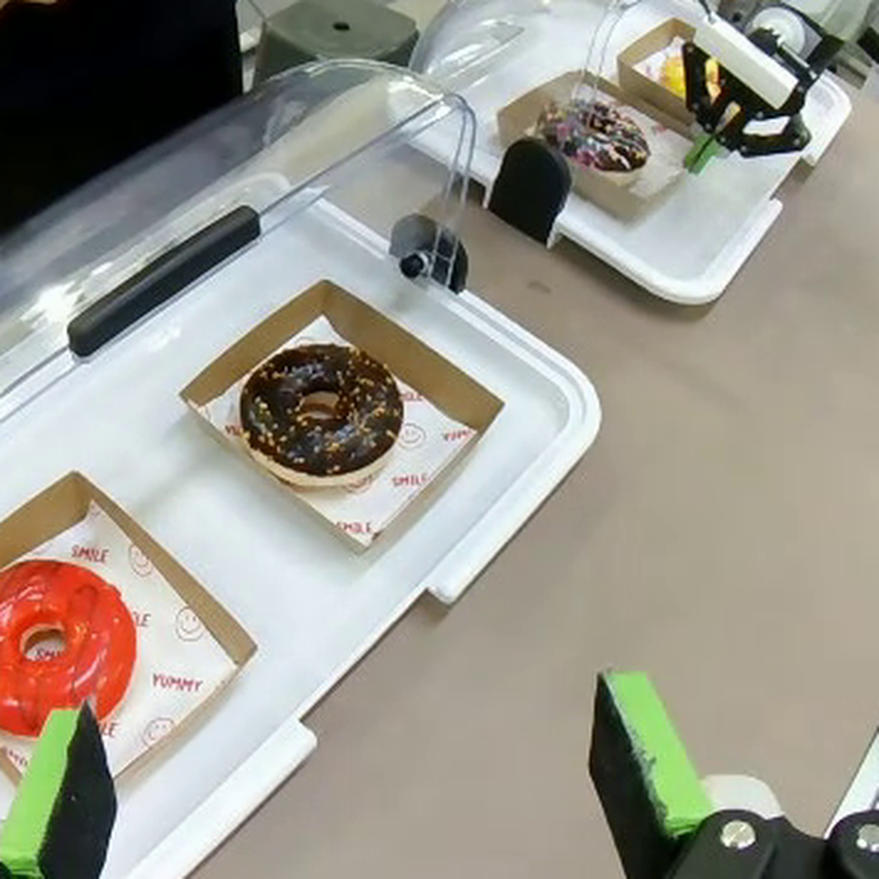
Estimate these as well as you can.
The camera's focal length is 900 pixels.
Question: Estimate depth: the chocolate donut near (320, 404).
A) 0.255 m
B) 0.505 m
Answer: B)

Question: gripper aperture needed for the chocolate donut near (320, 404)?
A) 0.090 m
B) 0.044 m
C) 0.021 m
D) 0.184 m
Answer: A)

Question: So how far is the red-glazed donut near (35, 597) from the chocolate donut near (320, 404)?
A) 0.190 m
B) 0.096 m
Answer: A)

